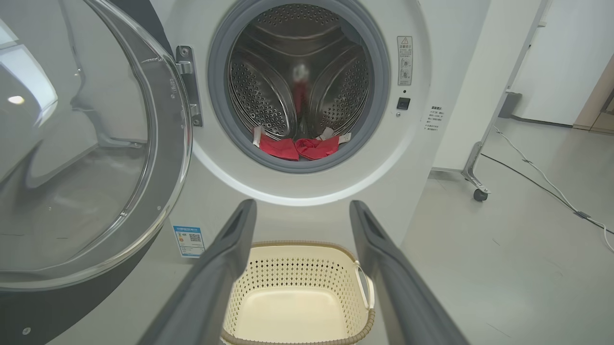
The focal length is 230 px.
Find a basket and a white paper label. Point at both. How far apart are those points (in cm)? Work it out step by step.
Basket: at (299, 303), depth ≈ 51.8 cm
White paper label: at (188, 235), depth ≈ 54.0 cm
Difference across the image ≈ 29.4 cm
Depth difference = 54.0 - 51.8 = 2.2 cm
Total distance = sqrt(difference across the image^2 + depth difference^2) = sqrt(29.4^2 + 2.2^2) = 29.5 cm
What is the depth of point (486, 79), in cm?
89.2
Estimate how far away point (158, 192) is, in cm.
30.4
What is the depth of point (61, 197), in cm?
22.0
